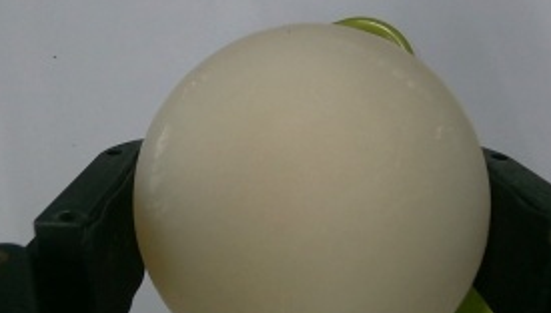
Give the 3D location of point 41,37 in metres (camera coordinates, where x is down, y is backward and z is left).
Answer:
(-0.060, -0.211, 0.118)

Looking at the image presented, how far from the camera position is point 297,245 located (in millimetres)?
74

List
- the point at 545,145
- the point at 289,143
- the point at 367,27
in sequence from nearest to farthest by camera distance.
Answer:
the point at 289,143
the point at 367,27
the point at 545,145

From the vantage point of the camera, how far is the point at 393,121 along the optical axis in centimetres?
7.5

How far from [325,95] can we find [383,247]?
0.03 metres

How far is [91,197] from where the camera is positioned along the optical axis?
0.07 metres

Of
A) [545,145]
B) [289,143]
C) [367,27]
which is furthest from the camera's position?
[545,145]

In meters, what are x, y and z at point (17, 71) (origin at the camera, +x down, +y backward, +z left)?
(-0.043, -0.209, 0.129)

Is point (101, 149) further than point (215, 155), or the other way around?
point (101, 149)

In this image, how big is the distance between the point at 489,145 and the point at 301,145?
0.507 feet

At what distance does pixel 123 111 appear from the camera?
20.5 centimetres

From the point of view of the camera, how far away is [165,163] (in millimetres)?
77

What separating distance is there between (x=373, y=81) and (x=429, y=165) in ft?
0.06

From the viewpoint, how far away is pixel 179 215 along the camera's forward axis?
7.6cm

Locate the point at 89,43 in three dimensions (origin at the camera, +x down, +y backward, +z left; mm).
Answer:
(-56, -210, 93)

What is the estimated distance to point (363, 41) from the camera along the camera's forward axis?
8.1 cm

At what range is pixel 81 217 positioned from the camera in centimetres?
6.6

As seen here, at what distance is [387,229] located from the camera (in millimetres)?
74

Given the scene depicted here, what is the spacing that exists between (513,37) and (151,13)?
17.3 cm

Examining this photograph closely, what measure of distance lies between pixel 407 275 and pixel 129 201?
51mm

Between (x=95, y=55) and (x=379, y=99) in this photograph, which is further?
(x=95, y=55)

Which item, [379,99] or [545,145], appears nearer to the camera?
[379,99]
